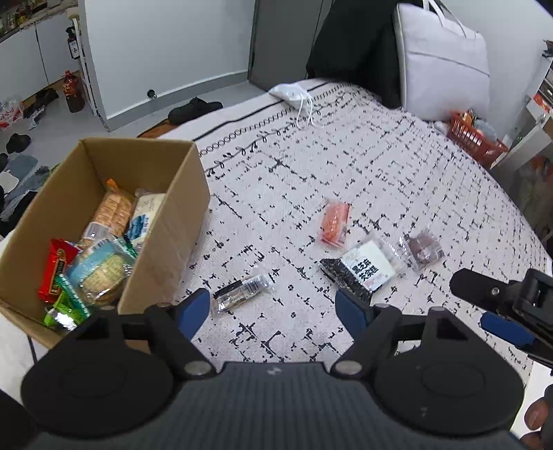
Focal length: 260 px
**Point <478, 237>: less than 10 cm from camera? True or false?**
False.

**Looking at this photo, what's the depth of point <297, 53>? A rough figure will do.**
111 cm.

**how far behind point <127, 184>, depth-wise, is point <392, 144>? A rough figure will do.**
14 cm.

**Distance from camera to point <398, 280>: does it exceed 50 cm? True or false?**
False.

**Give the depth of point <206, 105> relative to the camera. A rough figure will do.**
115 cm.

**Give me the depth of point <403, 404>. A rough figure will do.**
4 cm.

